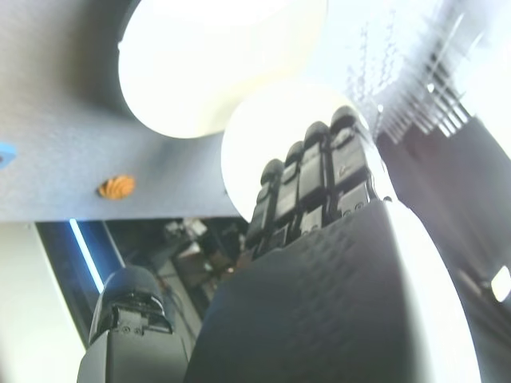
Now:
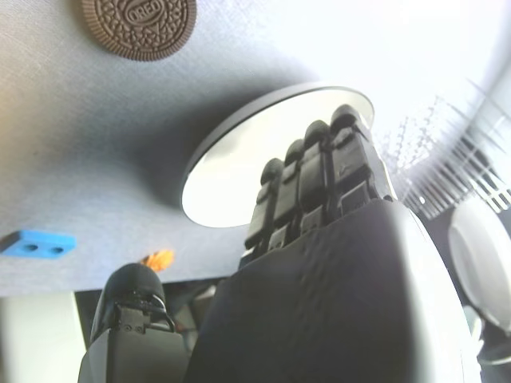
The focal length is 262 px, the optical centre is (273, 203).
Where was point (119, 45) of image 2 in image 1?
out of view
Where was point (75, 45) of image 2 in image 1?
out of view
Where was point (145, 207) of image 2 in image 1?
[89, 111]
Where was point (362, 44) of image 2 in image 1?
out of view
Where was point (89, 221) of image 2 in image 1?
[27, 125]
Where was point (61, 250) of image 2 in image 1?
[2, 159]
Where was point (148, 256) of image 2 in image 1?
[106, 181]
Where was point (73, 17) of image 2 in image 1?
out of view
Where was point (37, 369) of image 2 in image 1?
[14, 314]
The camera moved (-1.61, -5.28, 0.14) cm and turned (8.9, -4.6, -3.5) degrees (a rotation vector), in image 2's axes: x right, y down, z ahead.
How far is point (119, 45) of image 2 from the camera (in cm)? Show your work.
In image 1: out of view, so can't triangulate
Estimated depth ≈ 11.1 cm
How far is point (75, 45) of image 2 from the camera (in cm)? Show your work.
In image 1: out of view, so can't triangulate
Estimated depth ≈ 11.0 cm
